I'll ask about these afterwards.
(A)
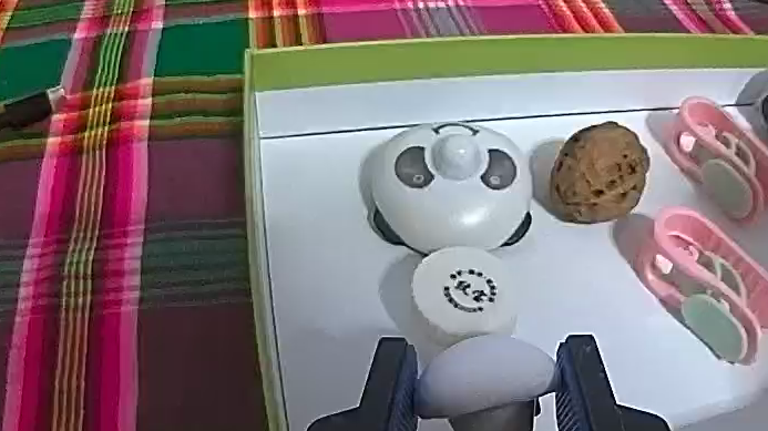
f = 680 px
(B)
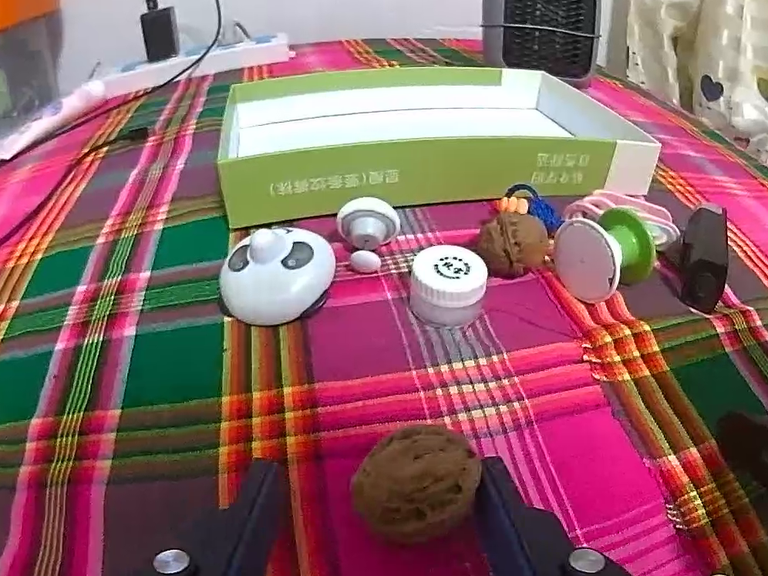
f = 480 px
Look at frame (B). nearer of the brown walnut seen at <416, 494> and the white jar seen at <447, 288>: the brown walnut
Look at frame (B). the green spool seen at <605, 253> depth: 158 mm
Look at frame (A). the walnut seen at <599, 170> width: 28 mm
